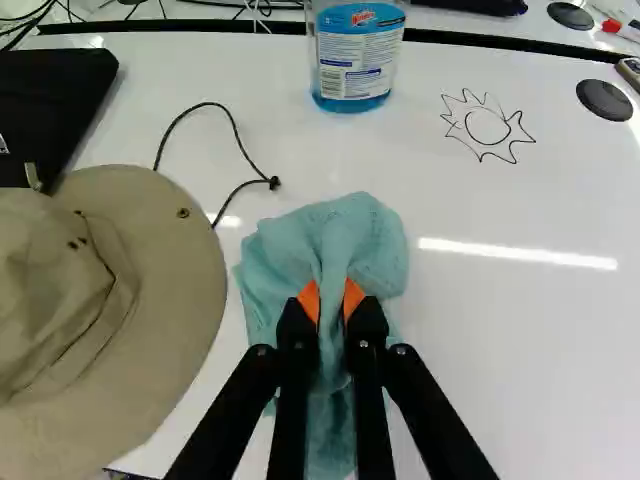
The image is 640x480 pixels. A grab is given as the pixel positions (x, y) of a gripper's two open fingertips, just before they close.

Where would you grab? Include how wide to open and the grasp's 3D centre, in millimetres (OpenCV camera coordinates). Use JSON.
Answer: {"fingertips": [[241, 167], [259, 157]], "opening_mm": 26, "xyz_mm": [-99, -110, 303]}

